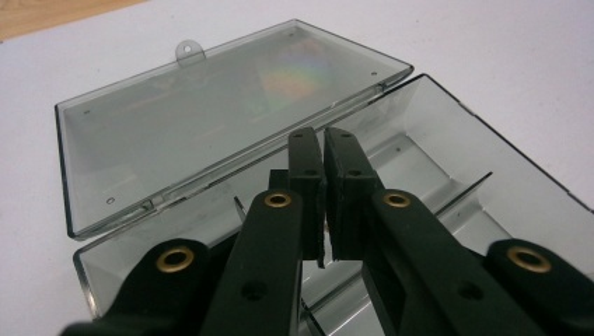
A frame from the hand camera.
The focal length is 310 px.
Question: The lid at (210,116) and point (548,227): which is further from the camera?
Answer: lid at (210,116)

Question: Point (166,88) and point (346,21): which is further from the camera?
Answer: point (346,21)

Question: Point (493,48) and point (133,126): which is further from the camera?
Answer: point (493,48)

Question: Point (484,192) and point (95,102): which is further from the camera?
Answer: point (95,102)

